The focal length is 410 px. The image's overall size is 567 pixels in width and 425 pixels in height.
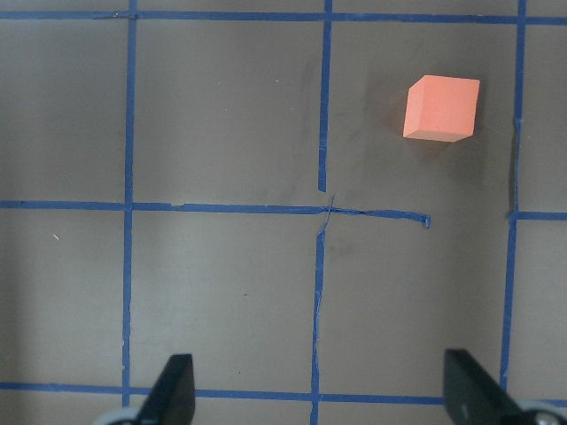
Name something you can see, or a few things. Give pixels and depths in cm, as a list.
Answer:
- orange block [442, 107]: 44.4 cm

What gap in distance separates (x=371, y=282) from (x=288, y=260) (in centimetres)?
10.8

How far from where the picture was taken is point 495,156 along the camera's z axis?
0.506 metres

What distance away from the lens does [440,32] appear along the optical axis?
50.0 centimetres

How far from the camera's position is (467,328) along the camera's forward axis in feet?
1.693

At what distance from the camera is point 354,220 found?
51.4cm

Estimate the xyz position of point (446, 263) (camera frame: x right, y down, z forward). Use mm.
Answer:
(201, 62, 513)

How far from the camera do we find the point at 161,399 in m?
0.116

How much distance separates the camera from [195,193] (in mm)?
518

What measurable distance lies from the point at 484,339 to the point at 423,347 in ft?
0.249

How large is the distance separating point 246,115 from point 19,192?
30.8cm

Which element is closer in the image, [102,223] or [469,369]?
[469,369]

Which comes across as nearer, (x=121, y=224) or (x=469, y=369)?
(x=469, y=369)

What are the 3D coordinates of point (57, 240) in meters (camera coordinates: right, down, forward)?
(-0.291, 0.034, 0.526)

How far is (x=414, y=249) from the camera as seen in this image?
20.21 inches

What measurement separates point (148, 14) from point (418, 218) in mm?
420

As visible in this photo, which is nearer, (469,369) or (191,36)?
(469,369)

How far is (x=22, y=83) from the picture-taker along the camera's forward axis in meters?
0.518
